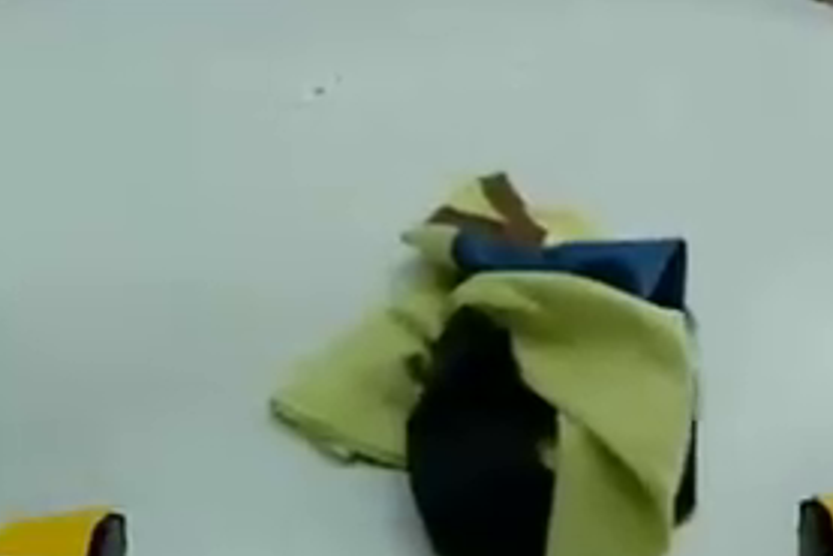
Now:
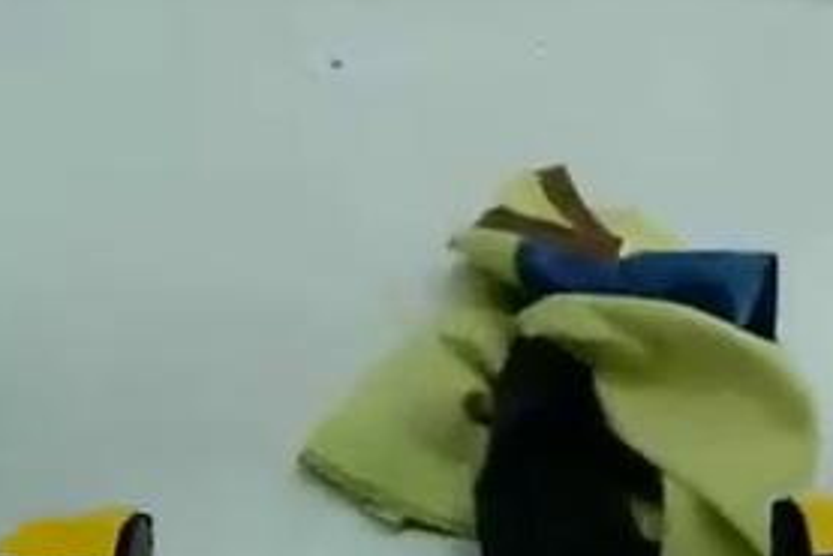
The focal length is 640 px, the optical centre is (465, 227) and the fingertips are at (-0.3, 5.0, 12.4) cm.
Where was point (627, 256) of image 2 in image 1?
[552, 245]
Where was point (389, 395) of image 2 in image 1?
[344, 356]
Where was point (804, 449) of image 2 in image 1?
[686, 396]
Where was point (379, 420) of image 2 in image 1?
[335, 376]
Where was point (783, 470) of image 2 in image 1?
[667, 413]
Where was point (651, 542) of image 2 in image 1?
[549, 471]
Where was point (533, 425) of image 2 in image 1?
[461, 379]
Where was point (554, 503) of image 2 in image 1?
[475, 442]
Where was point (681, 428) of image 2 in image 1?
[582, 379]
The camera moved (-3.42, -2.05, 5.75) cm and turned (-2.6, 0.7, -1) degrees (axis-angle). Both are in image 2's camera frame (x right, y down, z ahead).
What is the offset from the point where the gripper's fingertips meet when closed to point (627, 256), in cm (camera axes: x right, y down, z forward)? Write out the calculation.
Match in image 1: (552, 245)
Lens distortion: small
Without the rotation = (552, 245) rotated by (2.6, -0.7, 1) degrees = (544, 217)
Shift in x = 544 − 627 = -83 px
Pixels from centre = 544 − 465 = 79 px
Depth = (focal length × move right − pixels from centre × move ahead) ÷ shift = (640 × (-3.42) − 79 × 5.75) ÷ (-83) = (-2188.8 − 454.25) ÷ (-83) = -2643.05 ÷ (-83) = 31.8 cm
Right of the camera ≈ 8.2 cm
Down from the camera ≈ 1.5 cm
From the fingertips = (right, down, depth) − fingertips = (8.2, 1.5, 31.8) − (-0.3, 5.0, 12.4) = (8.5, -3.5, 19.4) cm
Is that point where the fingertips would close? no
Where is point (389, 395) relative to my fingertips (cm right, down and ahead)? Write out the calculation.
Match in image 1: (344, 356)
Lens distortion: small
Without the rotation = (344, 356) rotated by (2.6, -0.7, 1) degrees = (335, 324)
Shift in y = 324 − 395 = -71 px
Pixels from centre = 324 − 227 = 97 px
Depth = (focal length × move down − pixels from centre × move ahead) ÷ shift = (640 × (-2.05) − 97 × 5.75) ÷ (-71) = (-1312 − 557.75) ÷ (-71) = -1869.75 ÷ (-71) = 26.3 cm
Right of the camera ≈ -3.2 cm
Down from the camera ≈ 7.1 cm
From the fingertips = (right, down, depth) − fingertips = (-3.2, 7.1, 26.3) − (-0.3, 5.0, 12.4) = (-2.9, 2.1, 13.9) cm
Is that point where the fingertips would close? no
